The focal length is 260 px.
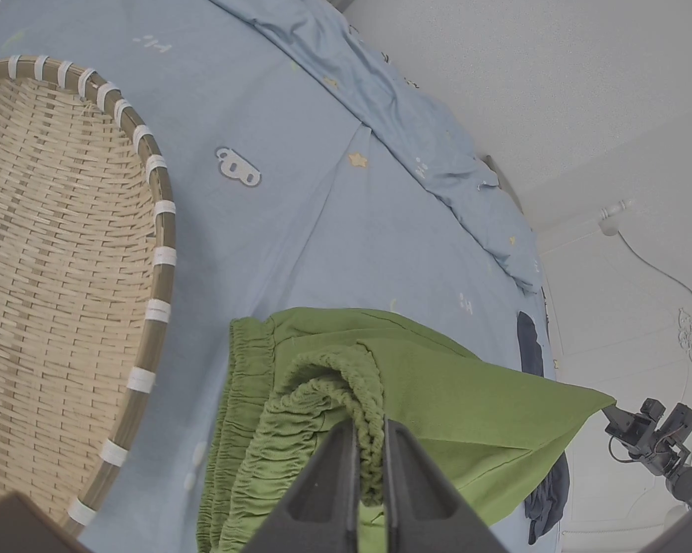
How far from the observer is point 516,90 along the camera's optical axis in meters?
1.010

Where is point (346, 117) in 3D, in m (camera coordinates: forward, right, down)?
(0.402, -0.004, -0.272)

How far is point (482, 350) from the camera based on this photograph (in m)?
0.418

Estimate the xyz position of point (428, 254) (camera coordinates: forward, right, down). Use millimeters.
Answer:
(403, 133, -36)

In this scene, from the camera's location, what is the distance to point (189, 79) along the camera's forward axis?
8.94 inches

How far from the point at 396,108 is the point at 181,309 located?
493 mm

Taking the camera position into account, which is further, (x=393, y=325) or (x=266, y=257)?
(x=393, y=325)

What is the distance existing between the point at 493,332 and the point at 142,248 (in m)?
0.562

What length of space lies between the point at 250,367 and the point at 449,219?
491 millimetres

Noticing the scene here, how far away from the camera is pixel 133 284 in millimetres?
130

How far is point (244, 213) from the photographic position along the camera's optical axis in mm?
222

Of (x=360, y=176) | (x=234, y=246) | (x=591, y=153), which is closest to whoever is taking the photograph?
(x=234, y=246)

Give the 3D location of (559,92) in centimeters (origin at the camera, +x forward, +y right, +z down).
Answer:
(91.8, 110.6, -100.9)

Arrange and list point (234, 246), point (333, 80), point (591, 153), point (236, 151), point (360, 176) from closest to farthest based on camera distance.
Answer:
point (234, 246) → point (236, 151) → point (360, 176) → point (333, 80) → point (591, 153)

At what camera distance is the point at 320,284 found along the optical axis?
24.7 cm

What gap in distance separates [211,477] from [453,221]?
569 millimetres

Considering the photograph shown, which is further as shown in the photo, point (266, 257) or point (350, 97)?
point (350, 97)

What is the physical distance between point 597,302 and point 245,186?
4.056 feet

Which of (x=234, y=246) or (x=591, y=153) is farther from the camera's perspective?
(x=591, y=153)

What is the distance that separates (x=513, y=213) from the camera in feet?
2.321

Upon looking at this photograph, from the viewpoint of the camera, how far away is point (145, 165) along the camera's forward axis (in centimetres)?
11.8

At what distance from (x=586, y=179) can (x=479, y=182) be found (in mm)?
1207

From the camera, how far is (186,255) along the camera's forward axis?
17.7 centimetres
